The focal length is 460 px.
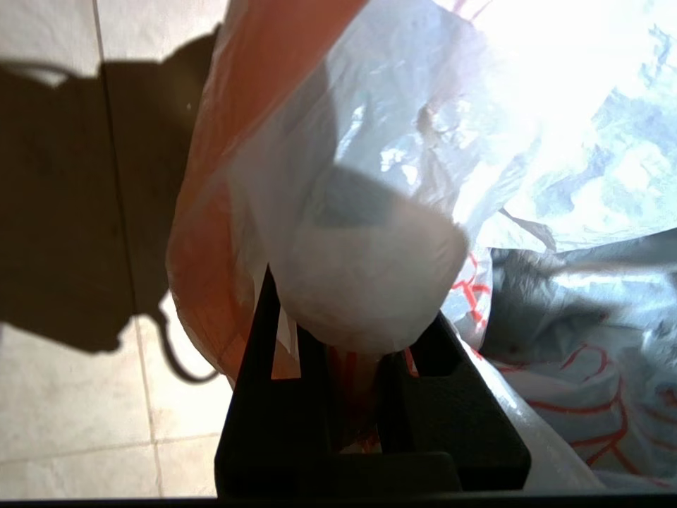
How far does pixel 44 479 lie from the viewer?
383 mm

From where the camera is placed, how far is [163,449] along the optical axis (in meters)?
0.407

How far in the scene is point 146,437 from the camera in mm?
400

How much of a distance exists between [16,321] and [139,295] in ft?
0.326

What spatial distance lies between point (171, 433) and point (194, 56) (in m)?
0.321

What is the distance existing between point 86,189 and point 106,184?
16mm

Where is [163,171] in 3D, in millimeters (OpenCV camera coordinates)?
(-139, -65, 354)

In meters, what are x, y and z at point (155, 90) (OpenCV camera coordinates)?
(-0.139, -0.124, 0.338)

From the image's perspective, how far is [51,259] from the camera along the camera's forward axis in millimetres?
347

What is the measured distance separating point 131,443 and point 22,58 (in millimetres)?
324

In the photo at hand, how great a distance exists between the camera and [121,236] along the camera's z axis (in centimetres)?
35.7

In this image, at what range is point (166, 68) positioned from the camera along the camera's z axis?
33.7 centimetres

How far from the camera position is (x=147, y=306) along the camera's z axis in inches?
14.79

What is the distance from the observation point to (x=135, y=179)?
1.149ft

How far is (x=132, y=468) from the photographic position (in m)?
0.402

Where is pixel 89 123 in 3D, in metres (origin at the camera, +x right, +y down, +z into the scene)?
(-0.187, -0.098, 0.331)

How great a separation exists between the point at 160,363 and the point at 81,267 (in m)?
0.105
